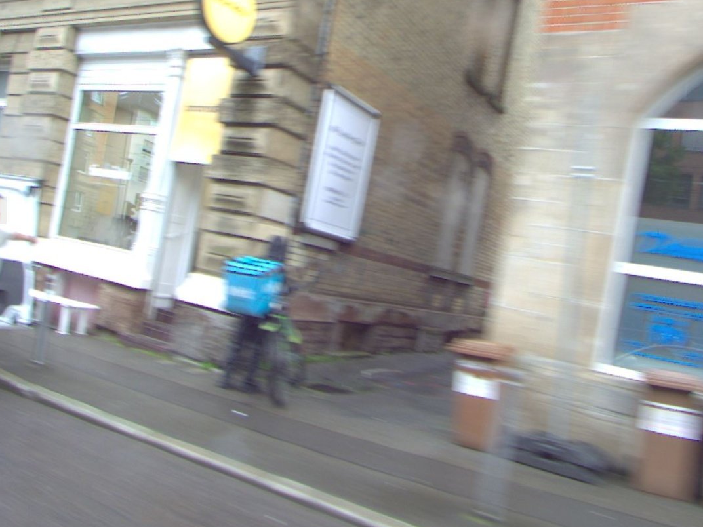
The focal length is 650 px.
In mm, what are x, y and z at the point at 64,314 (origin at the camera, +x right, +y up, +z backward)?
(-3945, -673, -8785)

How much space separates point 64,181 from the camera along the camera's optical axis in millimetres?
10161

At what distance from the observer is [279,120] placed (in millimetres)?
7689

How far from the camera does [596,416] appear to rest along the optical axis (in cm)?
557

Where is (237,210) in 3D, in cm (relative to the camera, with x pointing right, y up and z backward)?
(-139, 63, -784)

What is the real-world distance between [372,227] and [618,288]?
4615 mm

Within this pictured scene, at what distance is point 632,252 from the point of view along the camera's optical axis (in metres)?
5.92

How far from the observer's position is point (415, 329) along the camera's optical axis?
11.8 m

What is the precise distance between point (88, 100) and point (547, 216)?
25.5 feet

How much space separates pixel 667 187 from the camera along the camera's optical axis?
32.6ft

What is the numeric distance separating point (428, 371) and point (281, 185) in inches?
156

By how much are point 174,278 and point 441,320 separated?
556cm

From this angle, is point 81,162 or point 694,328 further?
point 81,162

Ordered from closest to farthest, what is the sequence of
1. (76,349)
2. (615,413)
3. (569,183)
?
1. (615,413)
2. (569,183)
3. (76,349)

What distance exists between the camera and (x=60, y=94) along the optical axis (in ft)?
32.9

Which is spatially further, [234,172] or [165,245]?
[165,245]

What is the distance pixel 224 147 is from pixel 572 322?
4.67 meters

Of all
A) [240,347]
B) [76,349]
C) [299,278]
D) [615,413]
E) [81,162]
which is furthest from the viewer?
[81,162]

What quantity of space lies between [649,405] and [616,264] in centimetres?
137

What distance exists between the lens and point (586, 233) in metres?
5.83

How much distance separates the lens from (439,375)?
987cm

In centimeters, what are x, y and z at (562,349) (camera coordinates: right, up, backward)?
(189, -74, -584)

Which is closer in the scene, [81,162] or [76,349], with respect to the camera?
[76,349]
